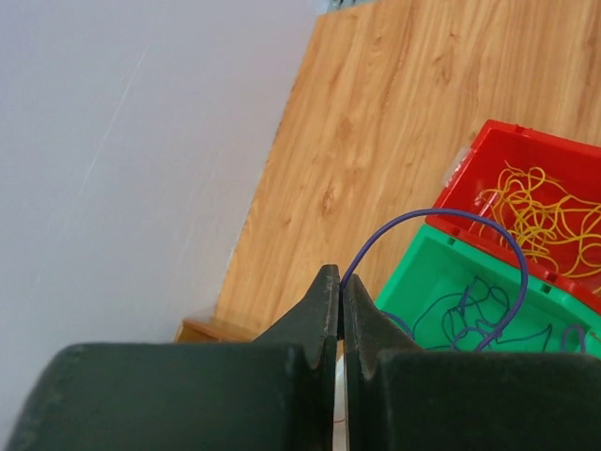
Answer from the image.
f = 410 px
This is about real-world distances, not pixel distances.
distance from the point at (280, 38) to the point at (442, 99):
309 mm
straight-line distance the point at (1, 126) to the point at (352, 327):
461 mm
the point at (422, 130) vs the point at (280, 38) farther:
the point at (280, 38)
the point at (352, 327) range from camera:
91 mm
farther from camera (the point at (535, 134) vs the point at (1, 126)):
the point at (1, 126)
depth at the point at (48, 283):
464 mm
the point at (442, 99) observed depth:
510 mm
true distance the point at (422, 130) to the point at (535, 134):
183 mm
